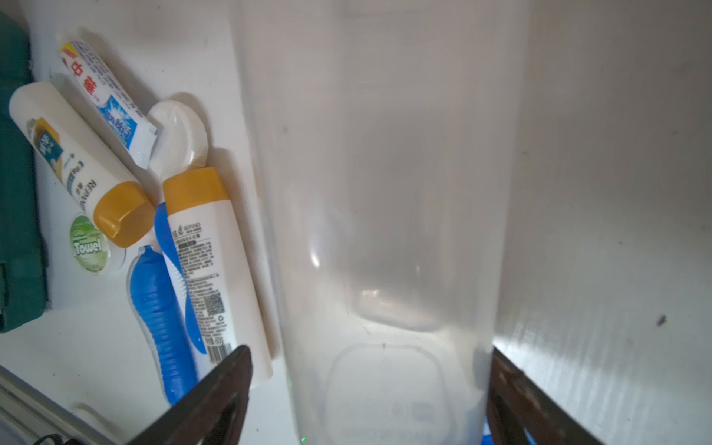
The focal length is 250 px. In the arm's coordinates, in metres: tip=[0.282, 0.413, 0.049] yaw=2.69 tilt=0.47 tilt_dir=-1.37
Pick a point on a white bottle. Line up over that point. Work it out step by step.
White bottle: pixel (198, 206)
Going straight down, the gripper lands at: (384, 312)
Gap right in the image ~ -0.102 m
Gap up in the image ~ 0.052 m
Image right, in the arm's axes = (cos(yaw), sin(yaw)) = (cos(2.69), sin(2.69)) = (-0.900, 0.436)
Image up, in the arm's axes = (-sin(yaw), cos(yaw)) = (-0.436, -0.900)
Move = gap right * image right + gap up * image up = -0.102 * (-0.900, 0.436) + 0.052 * (-0.436, -0.900) = (0.069, -0.091) m
Goal = tip + move = (0.282, 0.413) + (0.069, -0.091) = (0.351, 0.322) m
Length of the move = sqrt(0.069**2 + (-0.091)**2) = 0.114 m
Lined up already (within 0.02 m)? 0.114 >= 0.02, so no
